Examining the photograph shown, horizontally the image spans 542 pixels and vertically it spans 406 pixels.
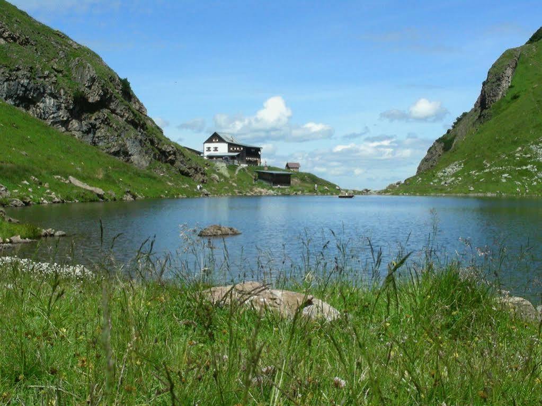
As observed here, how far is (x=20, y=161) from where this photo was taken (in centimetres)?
6650

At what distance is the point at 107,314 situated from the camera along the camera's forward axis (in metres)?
2.00

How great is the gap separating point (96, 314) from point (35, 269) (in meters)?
7.17

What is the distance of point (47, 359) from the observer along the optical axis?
196 inches

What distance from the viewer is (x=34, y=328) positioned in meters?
5.88

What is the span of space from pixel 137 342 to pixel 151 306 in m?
3.16

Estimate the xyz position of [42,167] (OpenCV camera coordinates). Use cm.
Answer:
(-3277, -509, 6994)

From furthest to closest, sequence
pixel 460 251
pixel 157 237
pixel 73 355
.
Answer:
1. pixel 157 237
2. pixel 460 251
3. pixel 73 355

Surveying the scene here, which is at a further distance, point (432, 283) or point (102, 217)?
point (102, 217)

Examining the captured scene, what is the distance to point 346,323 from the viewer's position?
156 inches

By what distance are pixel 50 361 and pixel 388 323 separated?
14.0 ft

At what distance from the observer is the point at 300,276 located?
13.8 meters

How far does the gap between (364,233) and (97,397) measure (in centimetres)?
3450

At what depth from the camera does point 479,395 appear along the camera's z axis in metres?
4.15

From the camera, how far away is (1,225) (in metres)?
31.0

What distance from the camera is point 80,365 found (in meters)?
4.70

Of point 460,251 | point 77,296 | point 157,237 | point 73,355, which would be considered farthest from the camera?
point 157,237

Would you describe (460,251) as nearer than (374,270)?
No

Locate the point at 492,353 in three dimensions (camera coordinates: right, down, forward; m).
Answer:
(2.36, 1.61, 5.20)

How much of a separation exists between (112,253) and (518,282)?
15732mm

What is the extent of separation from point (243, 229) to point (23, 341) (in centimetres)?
4118

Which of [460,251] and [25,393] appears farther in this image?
[460,251]

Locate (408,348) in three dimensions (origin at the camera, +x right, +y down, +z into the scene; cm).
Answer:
(155, 163, 549)
